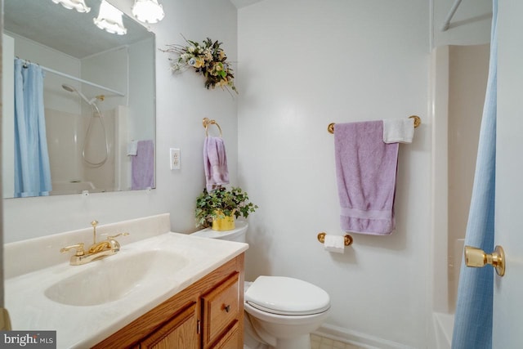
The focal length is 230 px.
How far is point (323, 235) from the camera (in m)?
1.56
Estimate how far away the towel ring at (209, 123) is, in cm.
155.8
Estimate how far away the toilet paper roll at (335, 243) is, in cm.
153.6
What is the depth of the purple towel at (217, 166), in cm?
146.8
